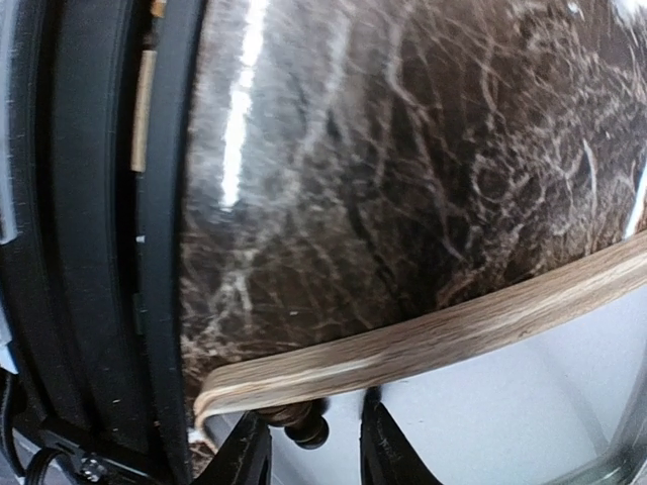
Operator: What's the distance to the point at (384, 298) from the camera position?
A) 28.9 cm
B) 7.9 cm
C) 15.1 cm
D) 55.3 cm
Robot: B)
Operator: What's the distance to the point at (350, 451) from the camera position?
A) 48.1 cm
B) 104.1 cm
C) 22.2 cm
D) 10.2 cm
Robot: D)
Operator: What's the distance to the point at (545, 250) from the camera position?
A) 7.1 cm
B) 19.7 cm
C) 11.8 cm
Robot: A)
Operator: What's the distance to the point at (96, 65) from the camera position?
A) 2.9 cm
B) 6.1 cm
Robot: B)
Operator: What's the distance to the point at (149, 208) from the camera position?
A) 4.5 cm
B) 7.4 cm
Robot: B)
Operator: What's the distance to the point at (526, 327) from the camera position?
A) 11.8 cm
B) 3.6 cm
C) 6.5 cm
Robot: C)
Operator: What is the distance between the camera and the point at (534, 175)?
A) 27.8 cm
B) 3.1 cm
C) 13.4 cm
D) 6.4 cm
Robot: D)
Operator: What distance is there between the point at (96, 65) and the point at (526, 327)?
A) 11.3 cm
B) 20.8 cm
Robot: A)
